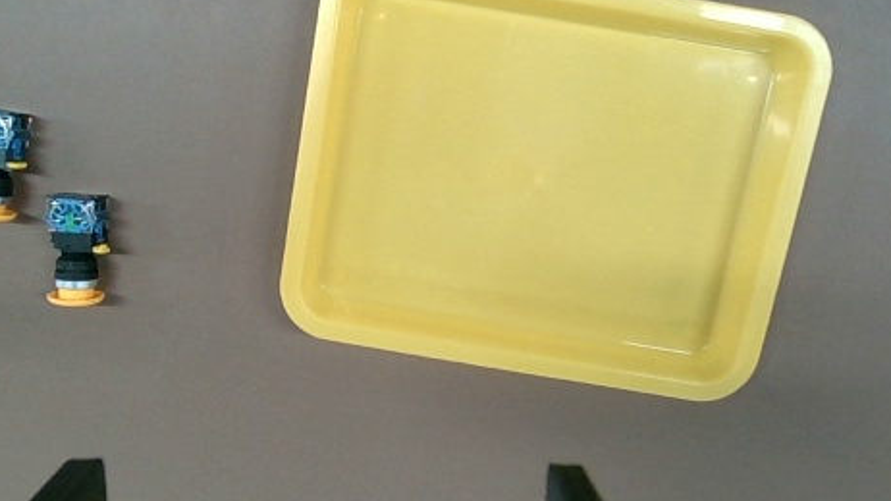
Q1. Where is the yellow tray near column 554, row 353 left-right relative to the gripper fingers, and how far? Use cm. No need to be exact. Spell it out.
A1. right: thirteen centimetres

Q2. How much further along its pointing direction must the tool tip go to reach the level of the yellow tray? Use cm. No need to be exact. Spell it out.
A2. thirty-five centimetres

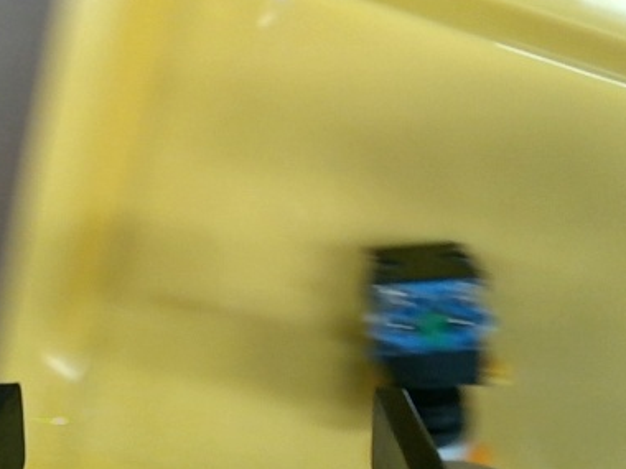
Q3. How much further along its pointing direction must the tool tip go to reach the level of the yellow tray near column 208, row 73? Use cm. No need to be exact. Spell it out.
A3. five centimetres

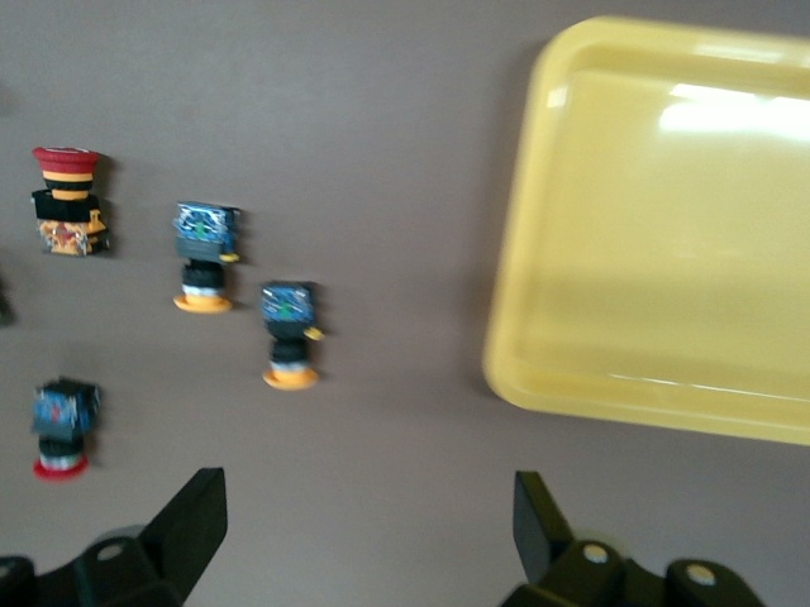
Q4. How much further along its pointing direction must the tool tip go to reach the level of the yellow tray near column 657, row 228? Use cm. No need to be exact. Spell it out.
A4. twenty centimetres

